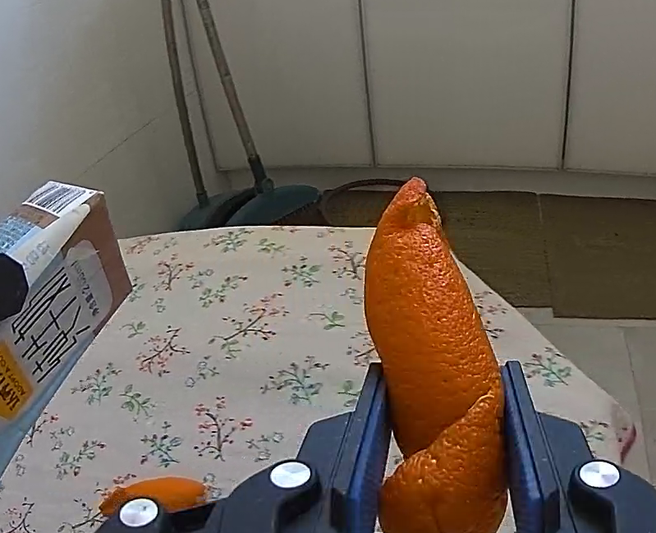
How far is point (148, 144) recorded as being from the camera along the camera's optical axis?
0.946 m

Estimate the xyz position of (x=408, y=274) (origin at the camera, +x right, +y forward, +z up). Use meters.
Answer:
(0.018, 0.116, -0.002)

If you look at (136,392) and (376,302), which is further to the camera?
(136,392)

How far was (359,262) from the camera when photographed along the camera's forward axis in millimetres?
505

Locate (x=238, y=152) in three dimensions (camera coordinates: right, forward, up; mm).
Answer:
(-217, 1161, 263)

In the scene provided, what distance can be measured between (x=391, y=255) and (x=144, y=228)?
92.3cm

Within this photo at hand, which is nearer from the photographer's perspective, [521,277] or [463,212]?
[521,277]

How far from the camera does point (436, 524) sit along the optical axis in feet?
0.286

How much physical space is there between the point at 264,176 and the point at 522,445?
890 mm

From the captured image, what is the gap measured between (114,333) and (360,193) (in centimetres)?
74.7

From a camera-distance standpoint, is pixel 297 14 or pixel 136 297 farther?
pixel 297 14

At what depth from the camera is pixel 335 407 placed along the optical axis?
0.381 m

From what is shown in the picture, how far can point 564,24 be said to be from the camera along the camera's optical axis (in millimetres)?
778

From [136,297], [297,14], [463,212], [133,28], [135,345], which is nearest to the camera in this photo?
[135,345]

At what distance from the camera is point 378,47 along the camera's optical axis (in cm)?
91.8

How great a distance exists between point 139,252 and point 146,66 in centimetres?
49.4

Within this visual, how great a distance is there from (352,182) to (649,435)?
31.75 inches

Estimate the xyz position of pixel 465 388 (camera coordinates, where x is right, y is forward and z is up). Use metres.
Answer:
(0.028, 0.100, -0.025)

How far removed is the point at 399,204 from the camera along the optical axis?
0.426ft

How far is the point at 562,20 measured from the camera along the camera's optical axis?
775 millimetres

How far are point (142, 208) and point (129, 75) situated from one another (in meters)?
0.255

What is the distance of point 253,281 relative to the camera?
506 millimetres

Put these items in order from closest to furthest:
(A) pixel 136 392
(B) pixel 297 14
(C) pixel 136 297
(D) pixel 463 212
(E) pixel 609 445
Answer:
(E) pixel 609 445
(A) pixel 136 392
(C) pixel 136 297
(B) pixel 297 14
(D) pixel 463 212
